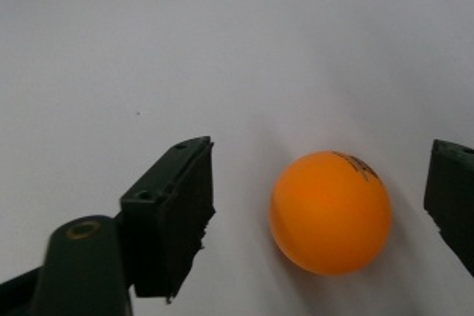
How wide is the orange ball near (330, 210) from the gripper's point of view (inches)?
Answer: 1.5 inches.
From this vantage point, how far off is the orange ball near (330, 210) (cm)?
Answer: 9.4 centimetres.
